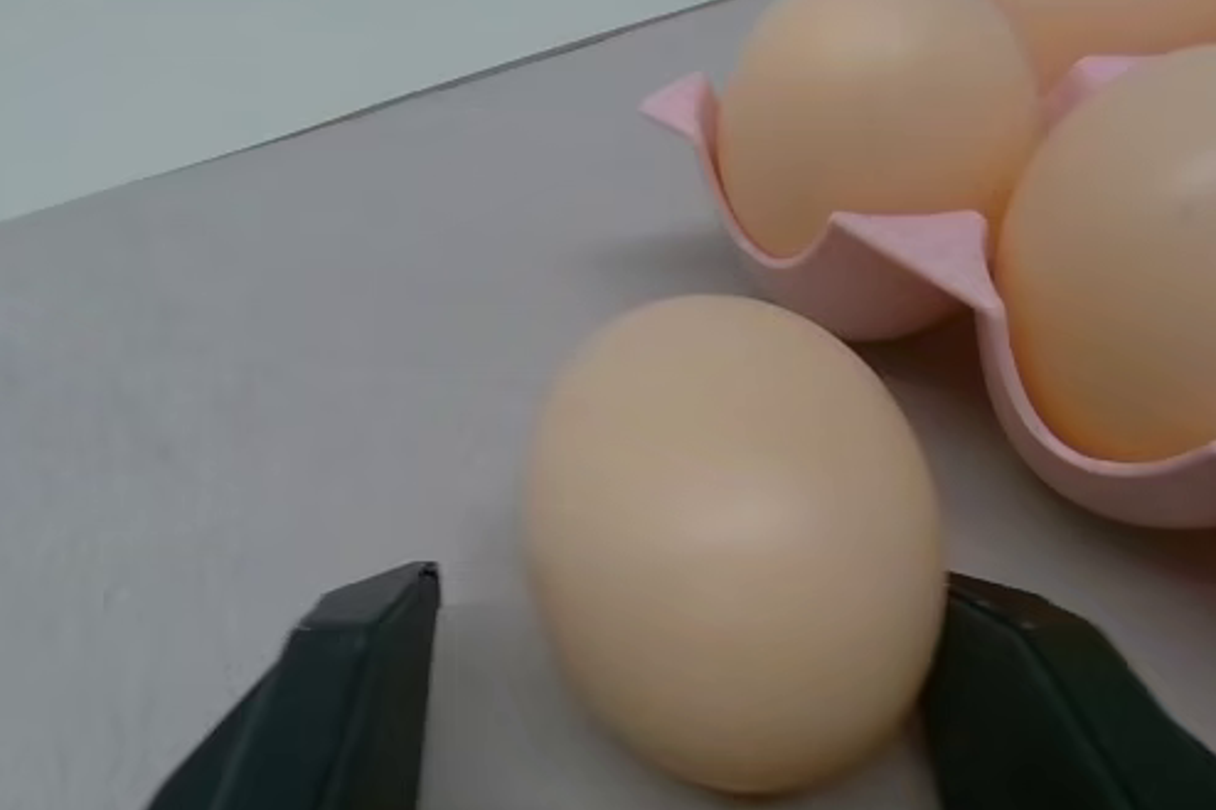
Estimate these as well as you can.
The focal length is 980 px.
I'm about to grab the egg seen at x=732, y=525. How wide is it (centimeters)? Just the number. 3.7
